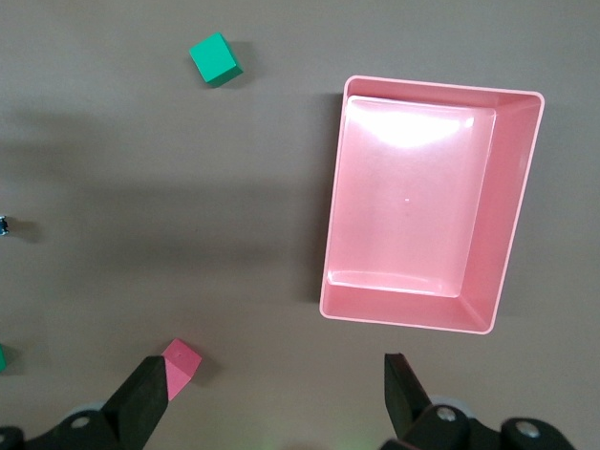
**Estimate how far the spot at column 535, row 14 lies from the spot at column 62, row 354 in the physical scene.
A: 94 cm B: 50 cm**
A

**Give me the direct distance from the spot at column 588, row 93 to the spot at column 129, row 52.
A: 67 cm B: 146 cm**
A

**From where the camera stands, is the spot at column 62, row 354 or the spot at column 535, row 14 closer?
A: the spot at column 62, row 354 B: the spot at column 535, row 14**
B

**Looking at this photo, would you say the spot at column 129, row 52 is nearer to the camera than the spot at column 252, row 403?
A: No B: Yes**
B

**What is the depth value of the spot at column 228, row 268?
A: 95 cm B: 26 cm C: 40 cm D: 62 cm**
D

**Tell me the distance from the viewpoint to the spot at column 588, row 93.
A: 52 cm B: 77 cm**
A

